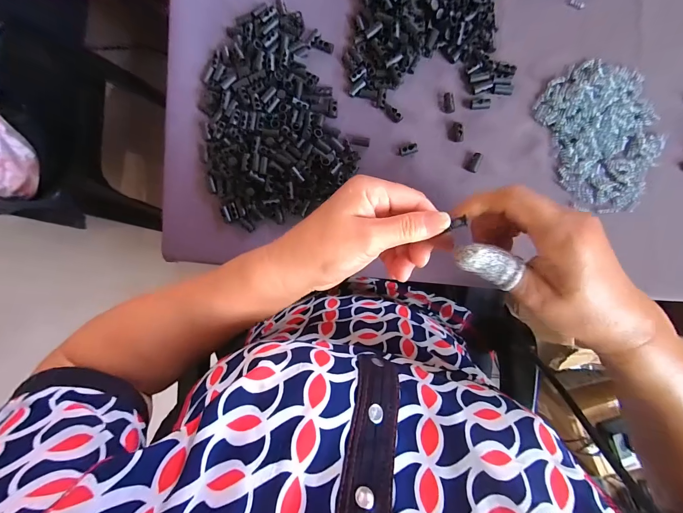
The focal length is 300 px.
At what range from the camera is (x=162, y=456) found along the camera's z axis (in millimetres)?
158

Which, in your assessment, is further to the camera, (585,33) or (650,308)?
(585,33)

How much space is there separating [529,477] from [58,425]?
0.282 meters

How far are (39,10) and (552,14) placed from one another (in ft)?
2.332

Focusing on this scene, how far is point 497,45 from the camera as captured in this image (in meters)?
0.300

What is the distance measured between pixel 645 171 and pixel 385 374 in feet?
1.036

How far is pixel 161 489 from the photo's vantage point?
0.152 meters

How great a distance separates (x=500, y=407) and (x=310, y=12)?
40.5 centimetres

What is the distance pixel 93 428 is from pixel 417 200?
9.90 inches

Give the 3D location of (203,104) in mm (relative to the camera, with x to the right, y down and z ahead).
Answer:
(-149, -164, 329)

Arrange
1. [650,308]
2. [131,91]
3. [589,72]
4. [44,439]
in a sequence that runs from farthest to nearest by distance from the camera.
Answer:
1. [131,91]
2. [589,72]
3. [650,308]
4. [44,439]

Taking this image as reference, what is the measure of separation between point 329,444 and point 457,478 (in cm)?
7.7

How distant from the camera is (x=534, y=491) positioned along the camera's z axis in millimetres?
172

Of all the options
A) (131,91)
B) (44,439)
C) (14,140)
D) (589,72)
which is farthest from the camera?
(131,91)

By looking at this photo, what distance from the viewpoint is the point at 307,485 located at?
0.165m

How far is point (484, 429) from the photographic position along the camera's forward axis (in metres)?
0.194

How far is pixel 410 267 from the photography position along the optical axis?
0.229 metres

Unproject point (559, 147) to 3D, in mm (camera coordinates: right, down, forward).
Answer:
(214, -107, 299)

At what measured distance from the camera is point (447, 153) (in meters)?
0.311

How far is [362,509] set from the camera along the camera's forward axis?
157 millimetres

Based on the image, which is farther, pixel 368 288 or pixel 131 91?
pixel 131 91

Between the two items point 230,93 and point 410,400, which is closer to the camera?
point 410,400

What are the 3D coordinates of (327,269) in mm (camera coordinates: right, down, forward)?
(-9, 9, 203)
